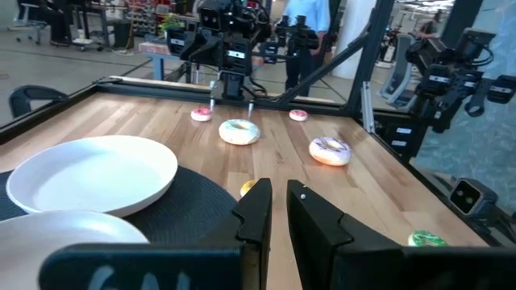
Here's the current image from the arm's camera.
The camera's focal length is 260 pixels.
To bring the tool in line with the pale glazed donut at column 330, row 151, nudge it right.
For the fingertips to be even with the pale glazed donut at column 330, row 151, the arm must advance 364 mm.
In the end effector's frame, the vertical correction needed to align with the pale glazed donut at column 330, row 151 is 120 mm down.
